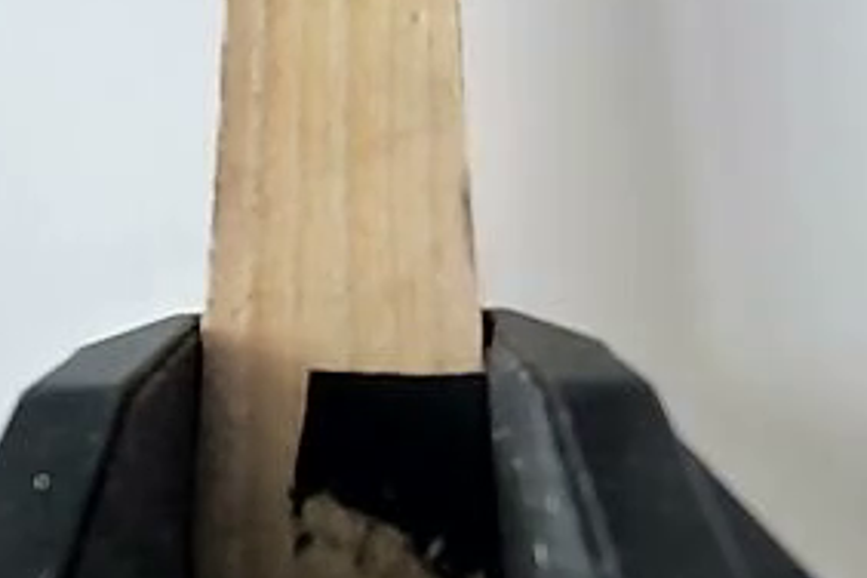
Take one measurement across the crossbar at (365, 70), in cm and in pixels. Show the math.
Real size ≈ 2.6 cm
Opposite edges: (223, 74), (460, 69)
Size in pixels = √((460 − 223)² + (74 − 69)²) = 237 px
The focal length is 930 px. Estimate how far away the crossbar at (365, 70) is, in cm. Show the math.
Depth = focal length × real size ÷ size in pixels = 930 × 2.6 ÷ 237 = 10.2 cm
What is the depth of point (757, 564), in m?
0.060
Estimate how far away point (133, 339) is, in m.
0.088
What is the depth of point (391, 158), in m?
0.096
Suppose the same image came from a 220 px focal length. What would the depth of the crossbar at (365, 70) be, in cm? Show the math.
Depth = focal length × real size ÷ size in pixels = 220 × 2.6 ÷ 237 = 2.4 cm
